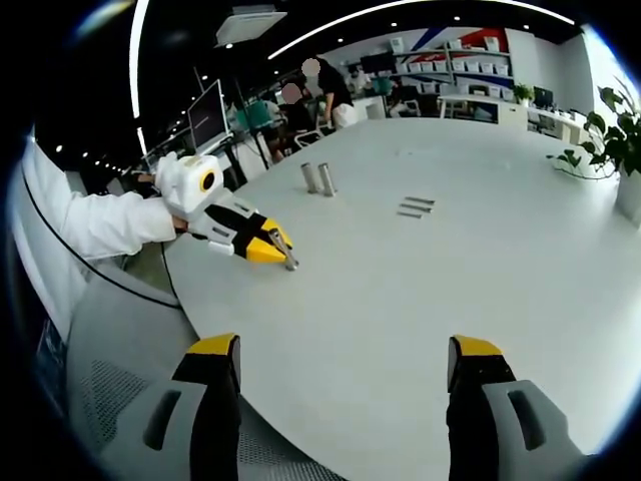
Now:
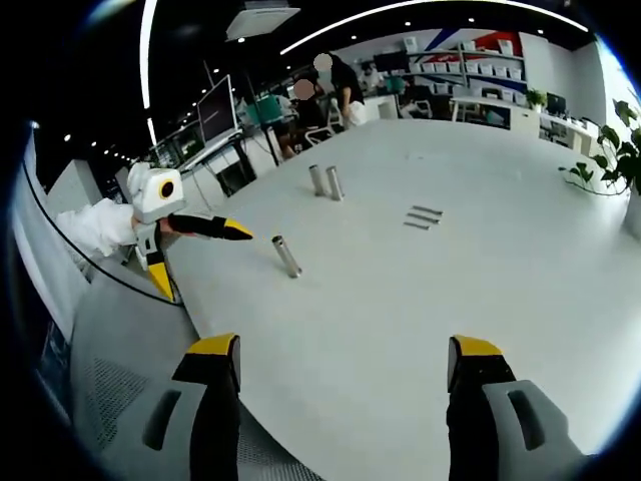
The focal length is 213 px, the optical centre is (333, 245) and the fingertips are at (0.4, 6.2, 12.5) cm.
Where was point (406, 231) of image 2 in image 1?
[399, 222]
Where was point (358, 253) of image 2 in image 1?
[353, 244]
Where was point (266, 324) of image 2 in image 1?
[266, 318]
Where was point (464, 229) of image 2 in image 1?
[455, 219]
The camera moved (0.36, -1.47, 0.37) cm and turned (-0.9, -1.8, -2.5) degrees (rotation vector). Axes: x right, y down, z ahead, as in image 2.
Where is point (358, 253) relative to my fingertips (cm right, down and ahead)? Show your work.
Same point in image 1: (353, 244)
Lens distortion: small
With the camera's turn undone = (353, 244) rotated by (0.9, 1.8, 2.5) degrees = (360, 242)
Disparity in y = 242 - 253 = -11 px
Pixels from centre = 242 - 245 = -3 px
Depth = (focal length · move down - pixels from centre · move ahead) / disparity = (213 · (-1.47) - (-3) · 0.37) / (-11) = (-313.11 - (-1.11)) / (-11) = -312 / (-11) = 28.4 cm
Right of the camera = (x - centre x) · depth / focal length = (358 - 333) · 28.4 / 213 = 3.3 cm
Down from the camera = (y - centre y) · depth / focal length = (253 - 245) · 28.4 / 213 = 1.1 cm
From the fingertips = (right, down, depth) - fingertips = (3.3, 1.1, 28.4) - (0.4, 6.2, 12.5) = (2.9, -5.1, 15.9) cm
Between the fingers? no
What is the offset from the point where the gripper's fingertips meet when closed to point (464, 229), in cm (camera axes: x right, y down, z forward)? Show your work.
Same point in image 1: (455, 219)
Lens distortion: too large to triangulate
Depth ≈ 25.8 cm
Right of the camera ≈ 18.4 cm
Down from the camera ≈ -2.2 cm
From the fingertips = (right, down, depth) - fingertips = (18.4, -2.2, 25.8) - (0.4, 6.2, 12.5) = (18.0, -8.4, 13.3) cm
Between the fingers? no
